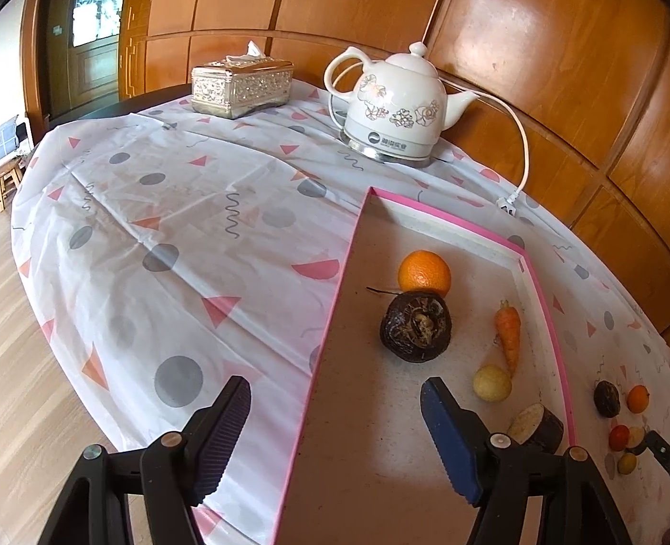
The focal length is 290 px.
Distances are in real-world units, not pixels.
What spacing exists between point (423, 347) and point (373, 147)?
322mm

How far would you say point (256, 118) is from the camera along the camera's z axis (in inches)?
16.88

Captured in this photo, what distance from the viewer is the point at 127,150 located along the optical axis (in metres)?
0.308

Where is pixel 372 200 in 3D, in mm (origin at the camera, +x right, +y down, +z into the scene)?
(36, -68, 273)

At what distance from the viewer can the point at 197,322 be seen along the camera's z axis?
0.538ft

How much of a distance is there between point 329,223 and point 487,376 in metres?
0.182

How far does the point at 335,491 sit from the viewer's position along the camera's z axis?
114 millimetres

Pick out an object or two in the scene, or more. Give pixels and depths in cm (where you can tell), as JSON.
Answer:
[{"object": "carrot", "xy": [509, 335], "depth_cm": 19.9}, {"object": "silver tissue box", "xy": [242, 86], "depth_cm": 40.0}, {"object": "yellow fruit", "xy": [492, 383], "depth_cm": 15.6}, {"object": "pink-rimmed box", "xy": [332, 313]}, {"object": "dark round root", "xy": [416, 326], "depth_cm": 16.6}, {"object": "white kettle", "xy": [397, 112], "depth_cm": 34.8}]

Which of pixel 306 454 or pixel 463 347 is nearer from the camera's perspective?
pixel 306 454

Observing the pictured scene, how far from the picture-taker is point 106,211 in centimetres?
21.4

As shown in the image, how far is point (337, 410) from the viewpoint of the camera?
145 mm

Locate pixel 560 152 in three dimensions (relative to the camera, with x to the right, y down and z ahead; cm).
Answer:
(38.0, -21.7, 36.1)

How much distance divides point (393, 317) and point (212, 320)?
110 mm

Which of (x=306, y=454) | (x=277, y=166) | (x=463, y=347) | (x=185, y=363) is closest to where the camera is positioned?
(x=306, y=454)

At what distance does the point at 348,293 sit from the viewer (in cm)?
20.4

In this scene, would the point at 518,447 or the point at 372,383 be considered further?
the point at 372,383

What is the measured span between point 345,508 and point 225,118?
0.525m

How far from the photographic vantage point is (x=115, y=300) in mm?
159
